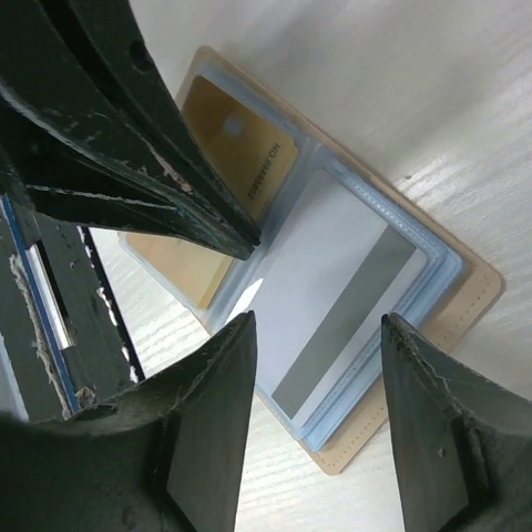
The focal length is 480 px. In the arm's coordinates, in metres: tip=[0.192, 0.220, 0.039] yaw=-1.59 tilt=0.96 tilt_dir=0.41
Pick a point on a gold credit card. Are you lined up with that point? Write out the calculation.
Gold credit card: at (238, 143)
Where the gripper would land, going straight down: (353, 311)
Gap right in the image ≈ -0.050 m
Gap up in the image ≈ 0.064 m
Image right, in the arm's axes = (cos(yaw), sin(yaw)) = (cos(-1.59), sin(-1.59)) = (-0.019, -1.000)
Image up, in the arm's axes = (-sin(yaw), cos(yaw)) = (1.000, -0.019)
Move = gap right × image right + gap up × image up = -0.050 × (-0.019, -1.000) + 0.064 × (1.000, -0.019) = (0.065, 0.049) m
Target = tip + move = (0.192, 0.220) + (0.065, 0.049) = (0.257, 0.269) m
Distance to move = √(0.065² + 0.049²) = 0.081 m
Lined up (within 0.02 m)? 0.081 ≥ 0.02, so no
